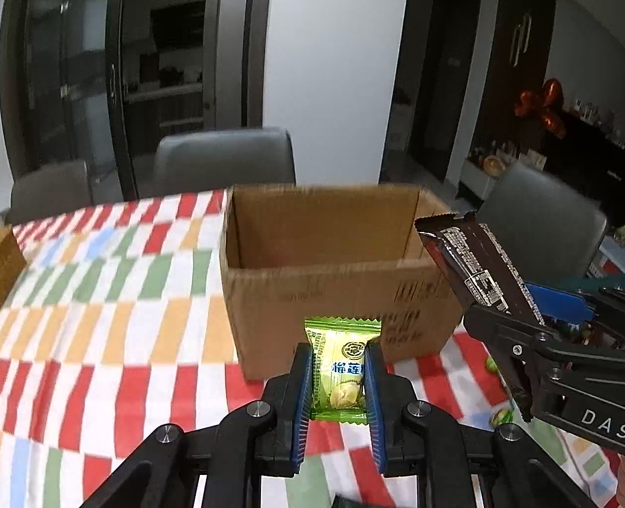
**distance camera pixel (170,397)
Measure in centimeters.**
27.3 centimeters.

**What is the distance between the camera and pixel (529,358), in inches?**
3.9 inches.

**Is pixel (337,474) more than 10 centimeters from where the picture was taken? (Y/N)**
Y.

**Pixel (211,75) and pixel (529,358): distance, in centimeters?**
167.2 centimeters.

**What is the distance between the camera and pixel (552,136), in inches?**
76.6 inches.

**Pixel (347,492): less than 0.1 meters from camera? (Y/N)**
N.

